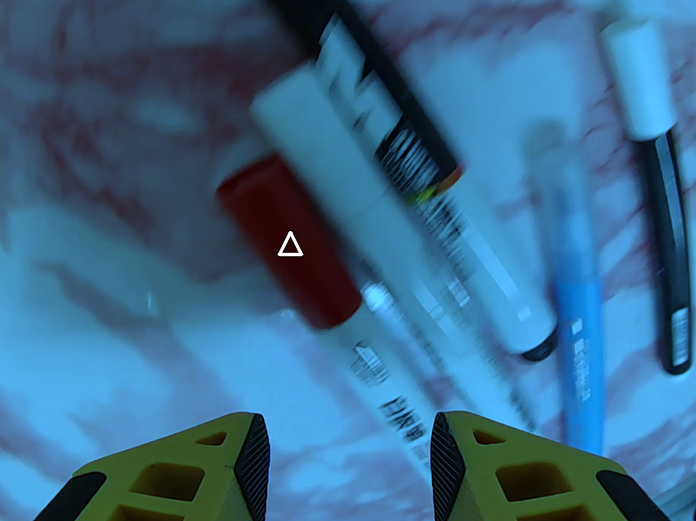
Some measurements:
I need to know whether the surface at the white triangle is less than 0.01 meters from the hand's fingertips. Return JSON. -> {"estimate": false}
